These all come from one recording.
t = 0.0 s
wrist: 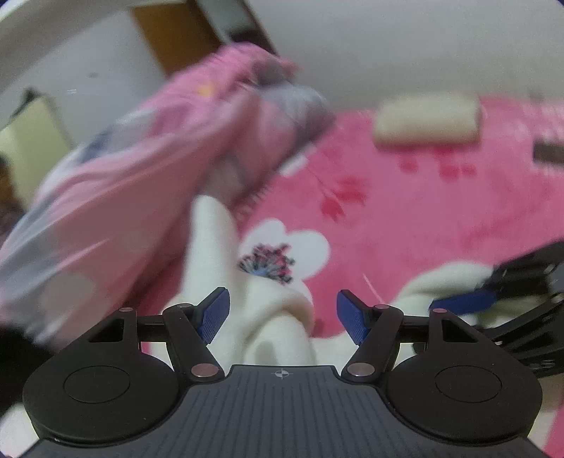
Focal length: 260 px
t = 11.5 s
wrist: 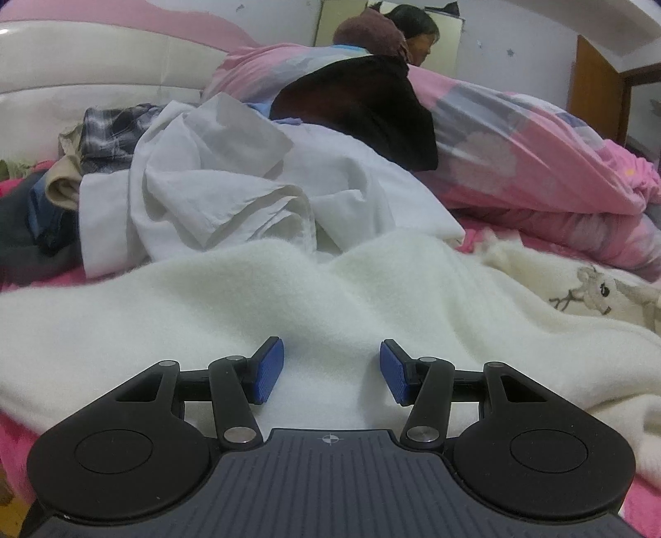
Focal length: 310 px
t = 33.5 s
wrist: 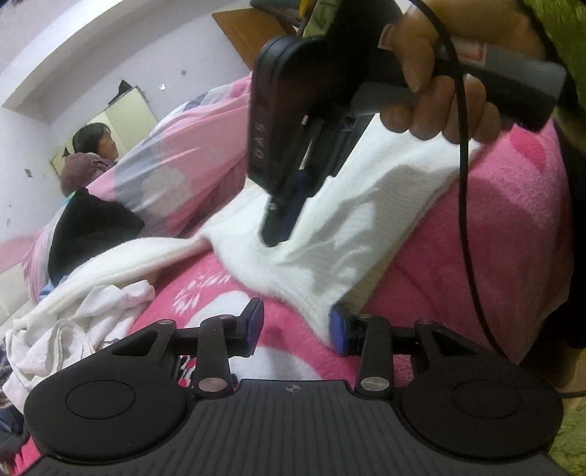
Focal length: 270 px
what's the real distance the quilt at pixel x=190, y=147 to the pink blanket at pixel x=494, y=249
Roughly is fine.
0.65 m
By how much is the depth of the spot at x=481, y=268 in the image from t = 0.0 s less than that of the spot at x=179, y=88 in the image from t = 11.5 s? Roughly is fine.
0.64 m
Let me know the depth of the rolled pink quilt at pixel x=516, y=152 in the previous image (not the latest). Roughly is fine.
0.44 m
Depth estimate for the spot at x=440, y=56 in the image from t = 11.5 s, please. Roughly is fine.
1.68 m
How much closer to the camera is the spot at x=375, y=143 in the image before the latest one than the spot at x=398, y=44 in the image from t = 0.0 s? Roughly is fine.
0.56 m
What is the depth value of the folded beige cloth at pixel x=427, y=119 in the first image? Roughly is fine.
0.42 m
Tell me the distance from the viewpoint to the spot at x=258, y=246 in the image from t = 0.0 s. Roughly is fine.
0.44 m
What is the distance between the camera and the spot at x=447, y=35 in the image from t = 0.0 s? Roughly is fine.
0.78 m
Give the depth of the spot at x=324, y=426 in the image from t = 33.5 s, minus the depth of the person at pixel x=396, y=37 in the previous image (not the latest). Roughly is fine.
-0.66 m
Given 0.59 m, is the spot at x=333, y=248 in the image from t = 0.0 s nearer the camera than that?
yes
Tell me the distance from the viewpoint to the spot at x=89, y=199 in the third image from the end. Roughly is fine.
0.29 m
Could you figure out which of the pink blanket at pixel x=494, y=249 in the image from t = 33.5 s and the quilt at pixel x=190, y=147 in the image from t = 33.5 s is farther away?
the quilt
